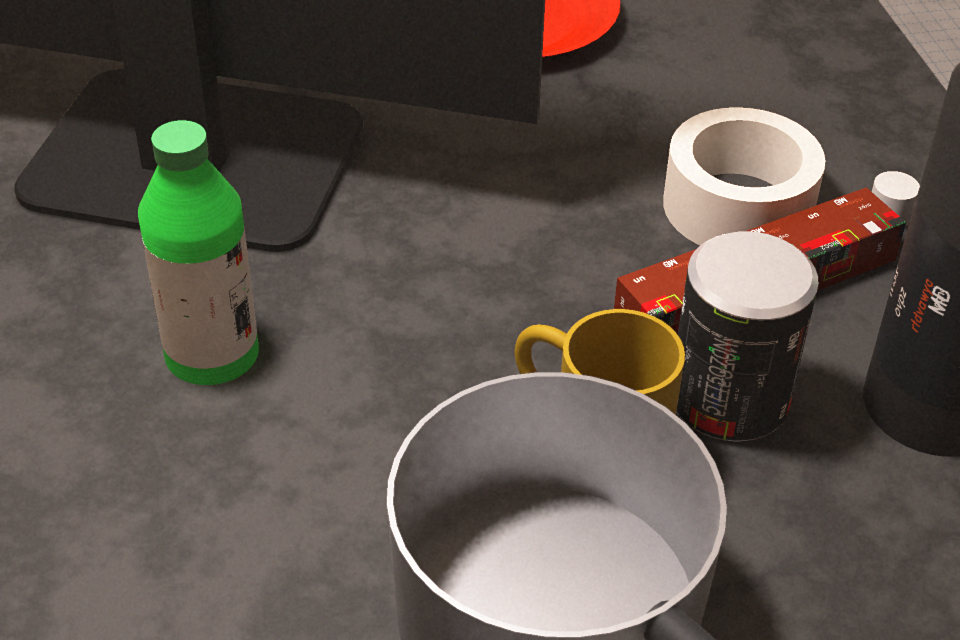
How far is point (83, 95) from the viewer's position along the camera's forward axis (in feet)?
3.71

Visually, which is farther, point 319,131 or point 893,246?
point 319,131

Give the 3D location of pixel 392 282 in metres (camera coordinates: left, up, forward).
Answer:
(0.059, 0.025, 1.000)

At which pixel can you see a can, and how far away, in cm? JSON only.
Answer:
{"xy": [743, 333], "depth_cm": 83.5}

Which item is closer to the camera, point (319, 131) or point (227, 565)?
point (227, 565)

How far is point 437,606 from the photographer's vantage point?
27.99 inches

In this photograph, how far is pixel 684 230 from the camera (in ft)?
3.40

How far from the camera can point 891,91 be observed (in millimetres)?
1169

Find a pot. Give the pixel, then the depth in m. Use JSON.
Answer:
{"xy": [553, 516], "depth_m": 0.854}

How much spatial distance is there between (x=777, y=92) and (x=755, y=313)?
389 mm

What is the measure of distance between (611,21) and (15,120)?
469mm

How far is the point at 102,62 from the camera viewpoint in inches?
46.45

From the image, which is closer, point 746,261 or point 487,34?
point 746,261

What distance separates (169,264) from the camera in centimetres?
86.2

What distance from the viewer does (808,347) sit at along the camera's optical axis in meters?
0.96

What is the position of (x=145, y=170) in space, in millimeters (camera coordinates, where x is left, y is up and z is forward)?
(239, 107, 1066)

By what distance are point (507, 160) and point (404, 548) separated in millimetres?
443

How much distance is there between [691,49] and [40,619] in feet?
2.26

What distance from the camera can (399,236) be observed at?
1034mm
